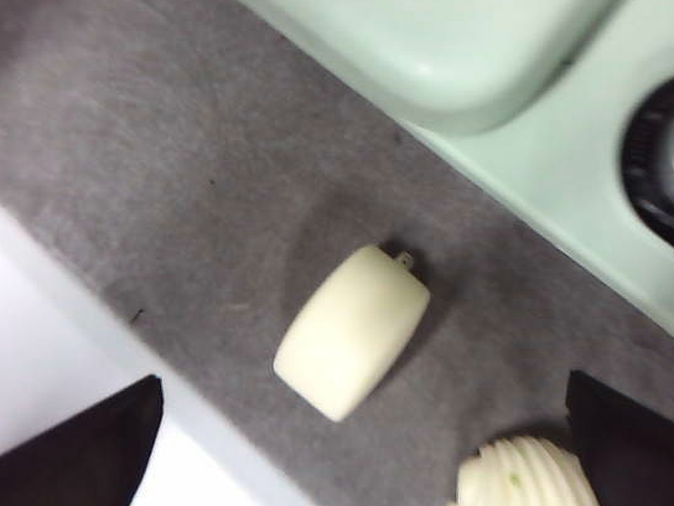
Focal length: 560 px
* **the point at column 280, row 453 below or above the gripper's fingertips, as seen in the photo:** below
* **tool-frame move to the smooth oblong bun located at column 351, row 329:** left by 0.5 cm, then down by 2.0 cm, then forward by 6.6 cm
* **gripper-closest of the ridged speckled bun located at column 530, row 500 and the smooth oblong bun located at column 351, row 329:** smooth oblong bun
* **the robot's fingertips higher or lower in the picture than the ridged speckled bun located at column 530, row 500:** higher
